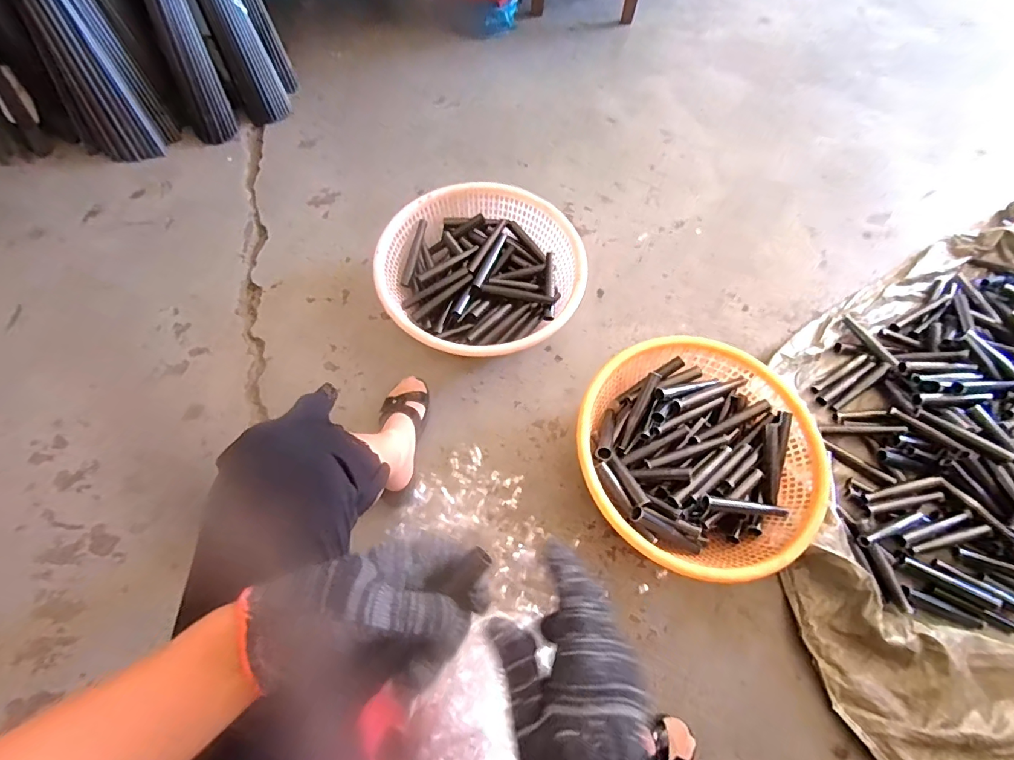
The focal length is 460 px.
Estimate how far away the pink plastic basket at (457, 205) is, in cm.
95.3
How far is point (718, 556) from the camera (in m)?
0.76
